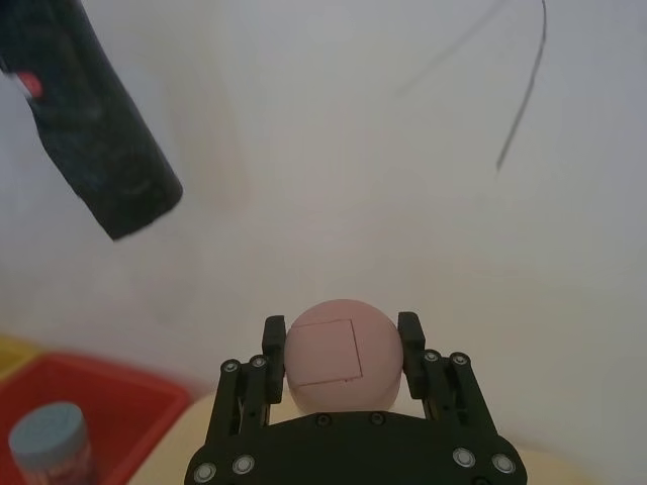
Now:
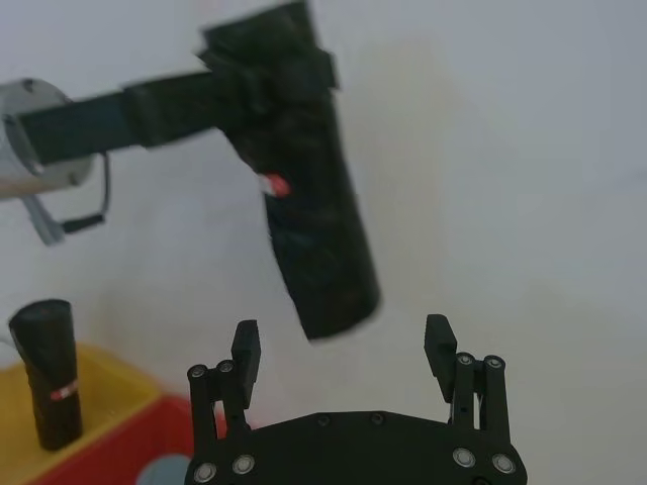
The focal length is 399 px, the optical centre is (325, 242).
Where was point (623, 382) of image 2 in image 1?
[456, 259]
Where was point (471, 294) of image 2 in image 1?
[326, 201]
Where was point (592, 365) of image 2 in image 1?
[432, 248]
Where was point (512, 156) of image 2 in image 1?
[340, 58]
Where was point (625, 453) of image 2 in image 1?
[462, 318]
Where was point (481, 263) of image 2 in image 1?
[330, 169]
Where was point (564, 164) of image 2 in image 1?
[385, 61]
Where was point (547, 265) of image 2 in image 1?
[385, 162]
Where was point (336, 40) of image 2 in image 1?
out of view
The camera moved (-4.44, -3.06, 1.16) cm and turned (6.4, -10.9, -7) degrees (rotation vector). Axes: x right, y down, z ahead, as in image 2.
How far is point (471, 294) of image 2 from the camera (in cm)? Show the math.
In image 1: (326, 201)
Lens distortion: small
Corrected for the turn = (326, 201) rotated by (-6.4, 10.9, 7) degrees = (405, 251)
Shift in x = 405 - 471 = -66 px
Pixels from centre = 405 - 325 = 80 px
Depth = (focal length * move right - pixels from centre * move ahead) / shift = (399 * (-4.44) - 80 * 1.16) / (-66) = (-1771.56 - 92.8) / (-66) = -1864.36 / (-66) = 28.2 cm
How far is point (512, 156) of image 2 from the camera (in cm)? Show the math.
In image 1: (340, 58)
Lens distortion: small
Corrected for the turn = (340, 58) rotated by (-6.4, 10.9, 7) degrees = (435, 113)
Shift in x = 435 - 512 = -77 px
Pixels from centre = 435 - 325 = 110 px
Depth = (focal length * move right - pixels from centre * move ahead) / shift = (399 * (-4.44) - 110 * 1.16) / (-77) = (-1771.56 - 127.6) / (-77) = -1899.16 / (-77) = 24.7 cm
